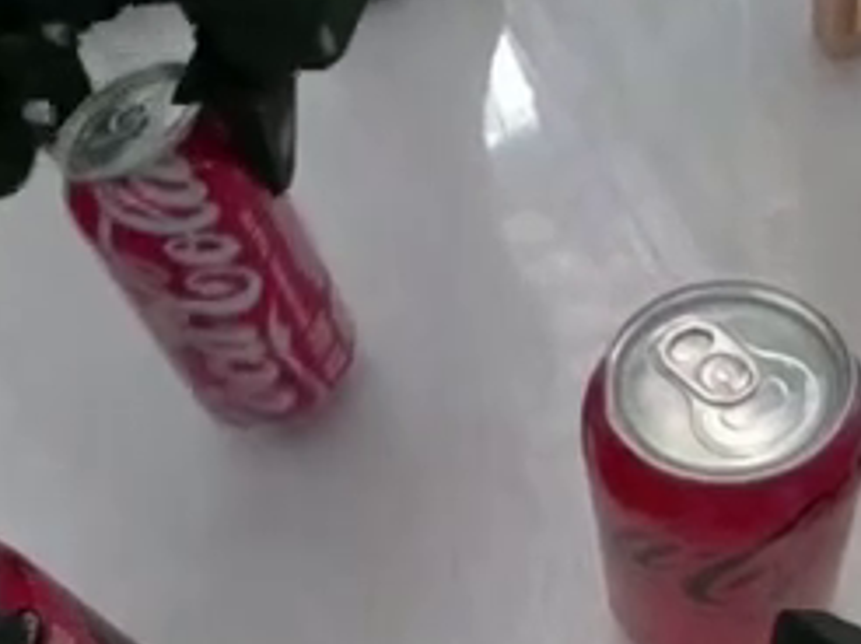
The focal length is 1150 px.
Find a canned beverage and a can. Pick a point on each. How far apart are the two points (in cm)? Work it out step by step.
Canned beverage: pixel (726, 407), depth ≈ 25.1 cm
Can: pixel (204, 243), depth ≈ 32.7 cm
Difference across the image ≈ 13.1 cm
Depth difference = 32.7 − 25.1 = 7.6 cm
Total distance = √(difference across the image² + depth difference²) = √(13.1² + 7.6²) = 15.1 cm
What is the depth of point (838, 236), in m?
0.406
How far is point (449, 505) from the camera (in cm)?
40.8
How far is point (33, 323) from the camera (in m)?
0.525
